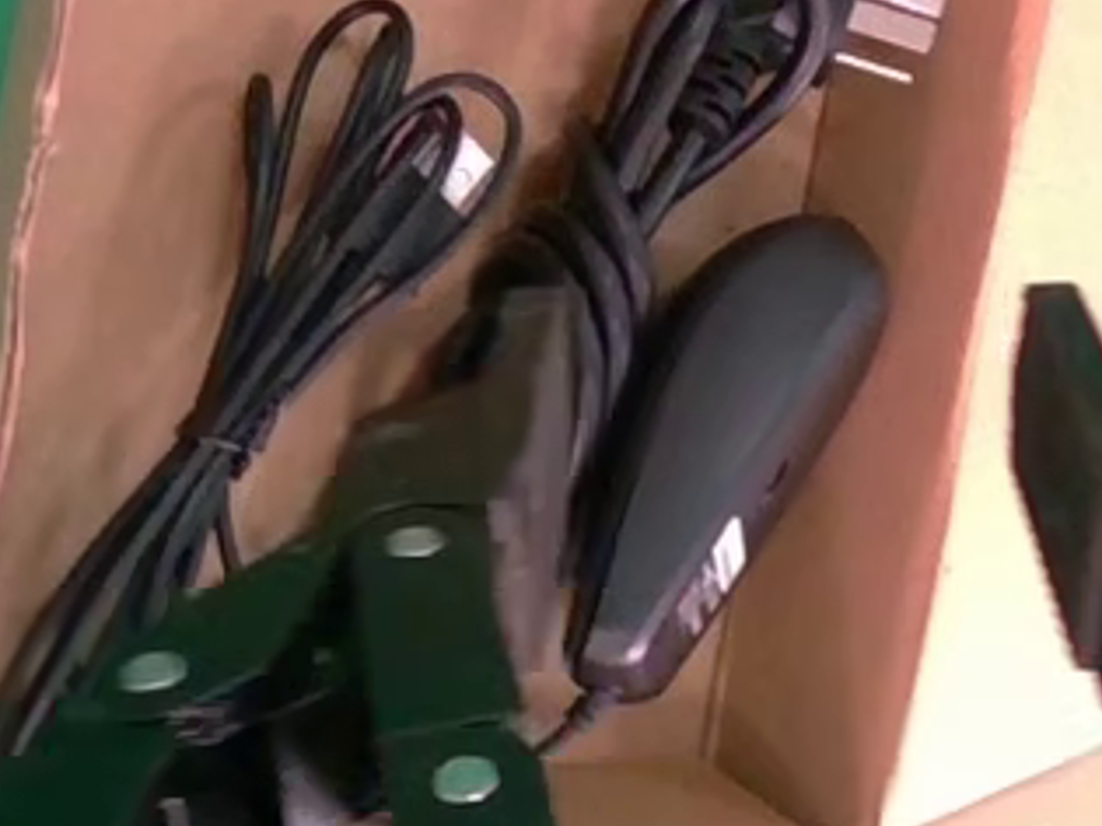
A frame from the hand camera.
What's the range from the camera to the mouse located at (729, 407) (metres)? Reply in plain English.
In camera coordinates, the mouse located at (729, 407) has a depth of 0.277 m.
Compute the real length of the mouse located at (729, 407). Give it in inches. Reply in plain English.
The overall length of the mouse located at (729, 407) works out to 3.8 in.
